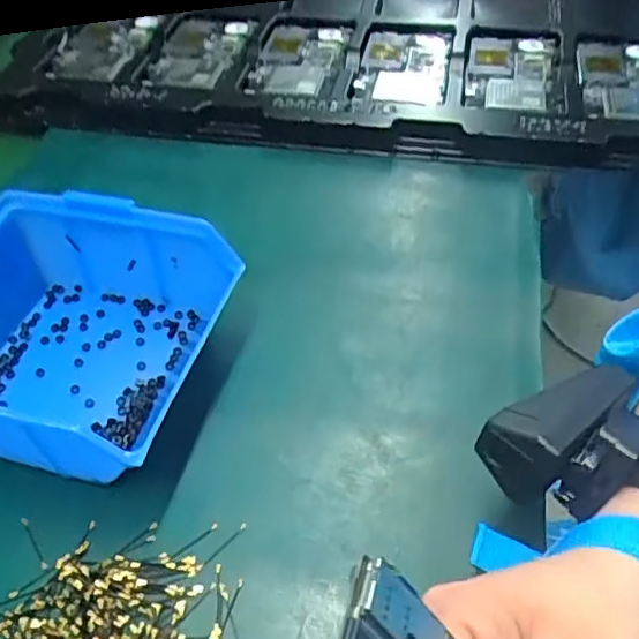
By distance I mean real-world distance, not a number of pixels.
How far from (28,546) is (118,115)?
1.066 feet

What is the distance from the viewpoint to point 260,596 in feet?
0.873

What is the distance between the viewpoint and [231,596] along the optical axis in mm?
266

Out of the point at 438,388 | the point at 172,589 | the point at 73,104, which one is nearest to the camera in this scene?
the point at 172,589

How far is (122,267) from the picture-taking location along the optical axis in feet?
1.168

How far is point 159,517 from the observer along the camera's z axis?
0.290 meters

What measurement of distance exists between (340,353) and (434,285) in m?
0.074

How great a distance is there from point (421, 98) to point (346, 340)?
269 mm

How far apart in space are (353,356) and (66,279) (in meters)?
0.174

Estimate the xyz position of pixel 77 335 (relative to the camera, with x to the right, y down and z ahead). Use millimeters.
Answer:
(-131, 8, 356)

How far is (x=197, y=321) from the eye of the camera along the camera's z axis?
36.1cm

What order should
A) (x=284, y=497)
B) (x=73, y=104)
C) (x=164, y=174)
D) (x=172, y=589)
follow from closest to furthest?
(x=172, y=589)
(x=284, y=497)
(x=164, y=174)
(x=73, y=104)

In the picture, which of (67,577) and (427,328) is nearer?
(67,577)

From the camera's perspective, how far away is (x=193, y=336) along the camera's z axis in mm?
356

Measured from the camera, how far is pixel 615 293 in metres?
1.023

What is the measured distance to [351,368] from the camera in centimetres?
35.3

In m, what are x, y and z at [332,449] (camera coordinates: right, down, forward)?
(0.006, 0.062, 0.315)

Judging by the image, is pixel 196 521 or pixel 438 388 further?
pixel 438 388

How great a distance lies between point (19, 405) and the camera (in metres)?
0.330

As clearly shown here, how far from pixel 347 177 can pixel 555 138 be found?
0.466 ft

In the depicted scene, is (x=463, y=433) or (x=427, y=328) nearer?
(x=463, y=433)

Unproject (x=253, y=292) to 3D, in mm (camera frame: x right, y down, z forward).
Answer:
(-39, -16, 386)

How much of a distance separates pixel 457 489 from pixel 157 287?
0.190 metres
